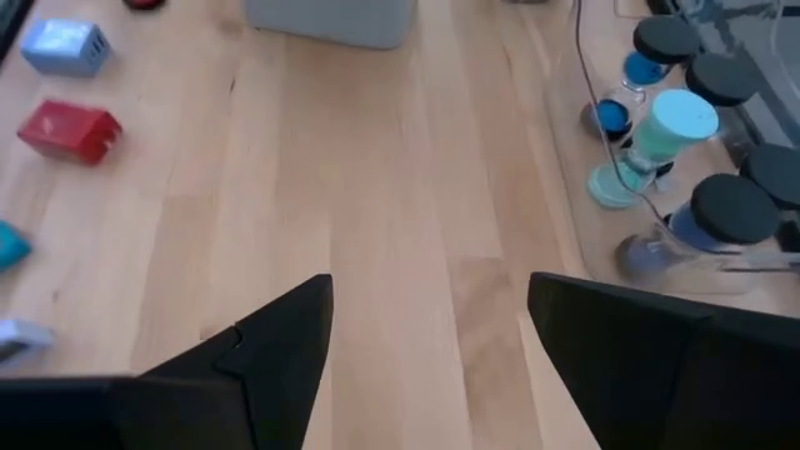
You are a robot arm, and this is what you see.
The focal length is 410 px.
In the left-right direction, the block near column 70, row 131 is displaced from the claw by 29cm left.
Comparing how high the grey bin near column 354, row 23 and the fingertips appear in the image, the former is higher.
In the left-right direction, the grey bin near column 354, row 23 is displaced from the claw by 6cm left.
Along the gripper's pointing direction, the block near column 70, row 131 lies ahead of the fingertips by 25cm.
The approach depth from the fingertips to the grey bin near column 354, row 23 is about 36cm.
